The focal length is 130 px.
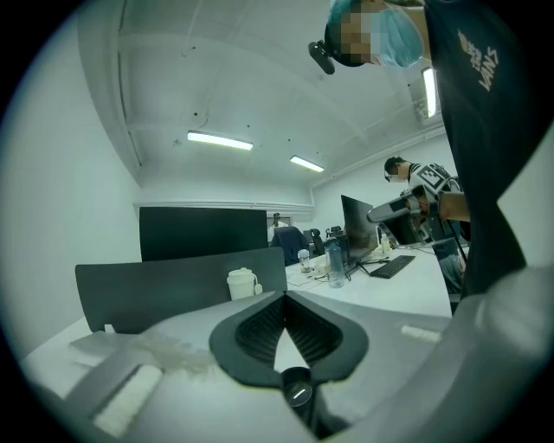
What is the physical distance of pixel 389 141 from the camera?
7.524 ft

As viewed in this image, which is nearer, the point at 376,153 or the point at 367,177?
the point at 376,153

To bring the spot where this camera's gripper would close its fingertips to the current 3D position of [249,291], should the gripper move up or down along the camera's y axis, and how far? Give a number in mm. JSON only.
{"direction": "down", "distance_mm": 158}

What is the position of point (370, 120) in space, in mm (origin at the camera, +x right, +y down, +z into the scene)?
(2023, -2320, 2096)

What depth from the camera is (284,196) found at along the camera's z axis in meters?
3.923

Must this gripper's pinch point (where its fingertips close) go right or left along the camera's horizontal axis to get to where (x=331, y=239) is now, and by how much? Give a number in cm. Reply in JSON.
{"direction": "right", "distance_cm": 25.3}

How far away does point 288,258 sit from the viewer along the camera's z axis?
138.6 cm

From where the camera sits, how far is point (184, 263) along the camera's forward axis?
362 millimetres

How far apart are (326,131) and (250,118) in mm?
1720

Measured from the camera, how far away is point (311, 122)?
230.6 cm

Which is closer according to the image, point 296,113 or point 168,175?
point 296,113

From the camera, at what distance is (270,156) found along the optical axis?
3171 millimetres

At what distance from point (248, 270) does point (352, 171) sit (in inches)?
154.86

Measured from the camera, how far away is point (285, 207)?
381.9 centimetres

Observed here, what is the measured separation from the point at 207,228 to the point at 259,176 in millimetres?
3375

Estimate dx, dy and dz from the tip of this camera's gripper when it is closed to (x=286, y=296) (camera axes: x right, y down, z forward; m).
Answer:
(-0.003, 0.004, -0.014)

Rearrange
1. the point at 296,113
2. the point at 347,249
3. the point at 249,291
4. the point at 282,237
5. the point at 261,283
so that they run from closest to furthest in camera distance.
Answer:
the point at 249,291 < the point at 261,283 < the point at 347,249 < the point at 282,237 < the point at 296,113

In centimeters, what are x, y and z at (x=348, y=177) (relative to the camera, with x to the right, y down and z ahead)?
(196.3, -134.4, 339.1)

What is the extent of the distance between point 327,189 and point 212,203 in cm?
336.3

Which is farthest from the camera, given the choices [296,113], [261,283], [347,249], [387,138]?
[387,138]

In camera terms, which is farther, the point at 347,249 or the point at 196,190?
the point at 196,190

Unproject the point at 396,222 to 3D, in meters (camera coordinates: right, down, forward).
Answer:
(0.243, -0.003, 0.221)

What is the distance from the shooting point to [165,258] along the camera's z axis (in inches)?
16.58

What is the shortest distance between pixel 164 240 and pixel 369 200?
375.6 centimetres

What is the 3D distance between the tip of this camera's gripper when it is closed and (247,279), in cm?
31.4

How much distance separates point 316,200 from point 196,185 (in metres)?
3.600

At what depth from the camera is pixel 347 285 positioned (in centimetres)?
61.1
